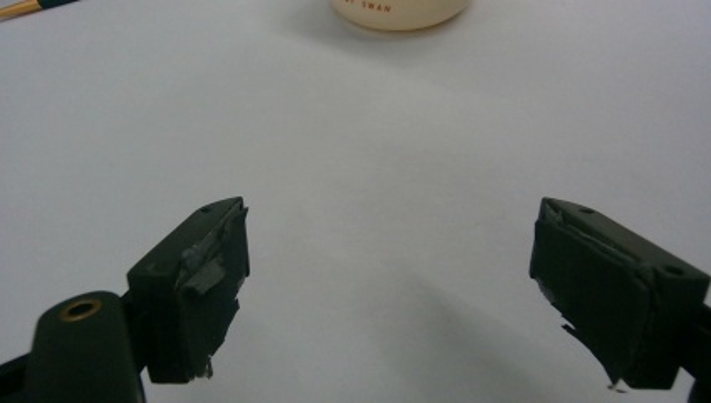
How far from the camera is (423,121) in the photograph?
7.27 inches

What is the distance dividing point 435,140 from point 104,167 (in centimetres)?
16.9

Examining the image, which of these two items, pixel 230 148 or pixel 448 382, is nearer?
pixel 448 382

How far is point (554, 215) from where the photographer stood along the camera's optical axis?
8.9 centimetres

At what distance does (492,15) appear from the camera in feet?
0.762

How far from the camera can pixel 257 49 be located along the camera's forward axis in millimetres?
233

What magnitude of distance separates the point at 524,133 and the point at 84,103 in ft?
0.824

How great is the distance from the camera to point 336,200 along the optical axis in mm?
162

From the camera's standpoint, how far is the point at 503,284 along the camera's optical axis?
0.442ft

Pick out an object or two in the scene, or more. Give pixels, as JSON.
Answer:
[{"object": "cup", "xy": [401, 14]}, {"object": "pen", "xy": [25, 7]}]

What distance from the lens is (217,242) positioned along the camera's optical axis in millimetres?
80

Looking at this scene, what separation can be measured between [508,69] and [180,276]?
0.656 ft

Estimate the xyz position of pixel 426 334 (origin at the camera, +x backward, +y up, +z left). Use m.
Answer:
(-0.127, -0.046, -0.025)

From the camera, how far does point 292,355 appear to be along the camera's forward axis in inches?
5.01

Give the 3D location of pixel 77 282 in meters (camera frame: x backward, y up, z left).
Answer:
(-0.151, -0.034, 0.116)

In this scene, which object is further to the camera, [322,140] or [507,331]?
[322,140]

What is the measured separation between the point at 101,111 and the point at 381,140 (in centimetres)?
16.8

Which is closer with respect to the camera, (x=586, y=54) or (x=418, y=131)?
(x=418, y=131)
